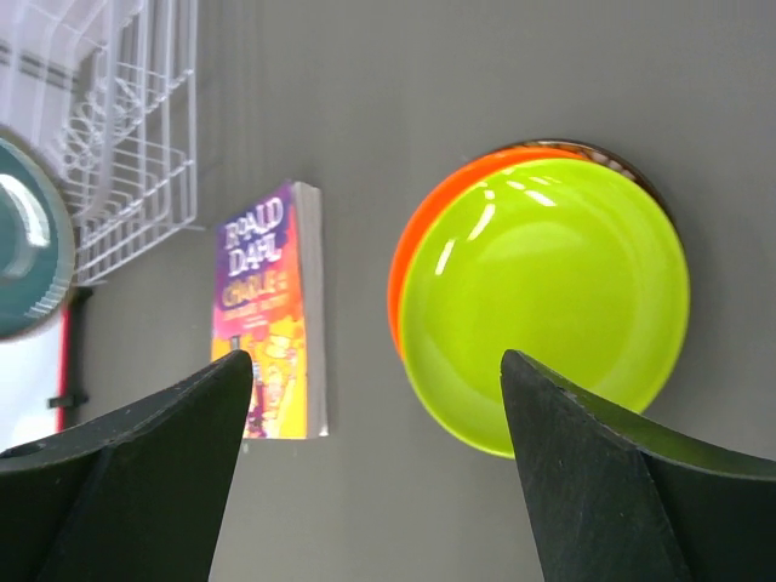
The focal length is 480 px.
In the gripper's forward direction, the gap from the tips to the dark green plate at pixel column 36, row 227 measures 12.4 cm.
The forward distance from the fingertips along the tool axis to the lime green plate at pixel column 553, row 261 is 8.9 cm.
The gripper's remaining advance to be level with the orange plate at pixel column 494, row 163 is 14.7 cm.
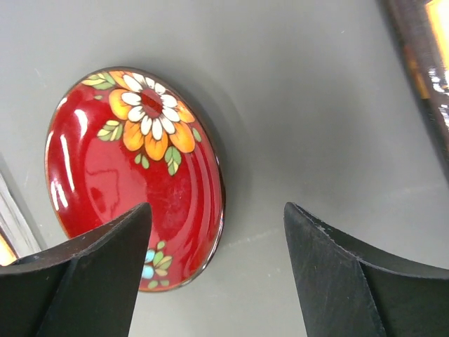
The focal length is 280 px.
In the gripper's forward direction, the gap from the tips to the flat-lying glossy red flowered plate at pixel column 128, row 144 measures 6.0 cm.
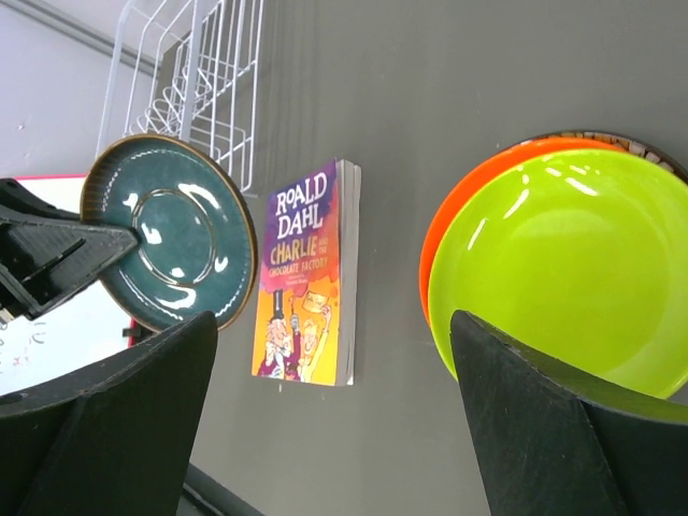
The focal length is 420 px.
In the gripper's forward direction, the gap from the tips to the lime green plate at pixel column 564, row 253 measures 7.3 cm.
